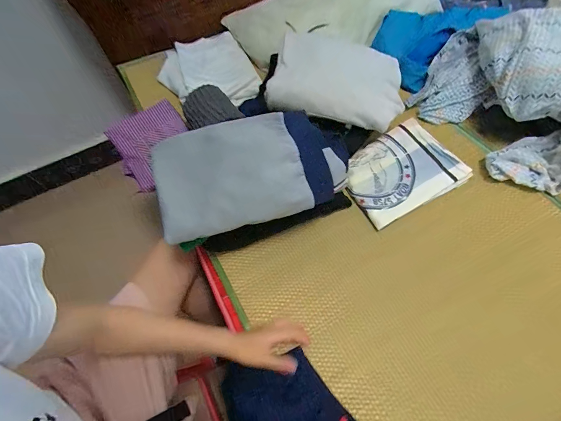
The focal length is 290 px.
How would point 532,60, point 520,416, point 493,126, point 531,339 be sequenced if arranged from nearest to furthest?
point 520,416 < point 531,339 < point 532,60 < point 493,126

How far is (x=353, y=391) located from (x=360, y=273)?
0.22 meters

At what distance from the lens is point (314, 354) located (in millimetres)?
545

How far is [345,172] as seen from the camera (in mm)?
555

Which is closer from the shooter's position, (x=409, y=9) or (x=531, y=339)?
(x=531, y=339)

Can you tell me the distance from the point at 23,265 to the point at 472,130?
952 millimetres

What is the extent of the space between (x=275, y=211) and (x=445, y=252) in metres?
0.38

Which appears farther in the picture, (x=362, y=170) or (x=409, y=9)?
(x=409, y=9)

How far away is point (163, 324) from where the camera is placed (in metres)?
0.45

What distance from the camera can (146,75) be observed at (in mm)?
866

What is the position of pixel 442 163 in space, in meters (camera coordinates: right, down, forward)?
(0.395, -0.115, 0.709)

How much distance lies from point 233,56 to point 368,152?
53.4 cm

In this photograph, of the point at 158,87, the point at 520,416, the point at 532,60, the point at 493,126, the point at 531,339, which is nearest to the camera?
the point at 520,416

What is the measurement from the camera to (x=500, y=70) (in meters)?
0.68

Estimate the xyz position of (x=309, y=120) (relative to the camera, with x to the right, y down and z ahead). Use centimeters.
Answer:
(6.6, -20.5, 66.1)

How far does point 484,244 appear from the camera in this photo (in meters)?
0.62

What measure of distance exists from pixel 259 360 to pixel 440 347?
337 mm

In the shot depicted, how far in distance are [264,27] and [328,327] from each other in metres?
1.00

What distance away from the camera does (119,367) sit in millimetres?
463

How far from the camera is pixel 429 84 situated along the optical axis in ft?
2.69

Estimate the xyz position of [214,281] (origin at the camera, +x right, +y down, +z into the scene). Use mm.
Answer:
(-139, 149, 609)

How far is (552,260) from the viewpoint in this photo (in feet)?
1.94

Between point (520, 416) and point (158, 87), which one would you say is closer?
point (520, 416)
